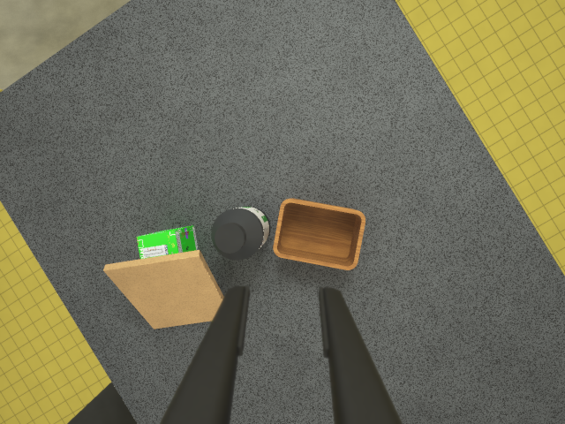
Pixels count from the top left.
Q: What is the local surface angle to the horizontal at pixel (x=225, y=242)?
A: 0 deg
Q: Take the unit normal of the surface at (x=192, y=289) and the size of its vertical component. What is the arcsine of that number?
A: 48 deg
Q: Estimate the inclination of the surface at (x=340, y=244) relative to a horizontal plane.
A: 0 deg
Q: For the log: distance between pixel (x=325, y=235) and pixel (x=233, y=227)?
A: 151 millimetres
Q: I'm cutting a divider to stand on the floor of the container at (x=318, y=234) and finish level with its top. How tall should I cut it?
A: 52 millimetres
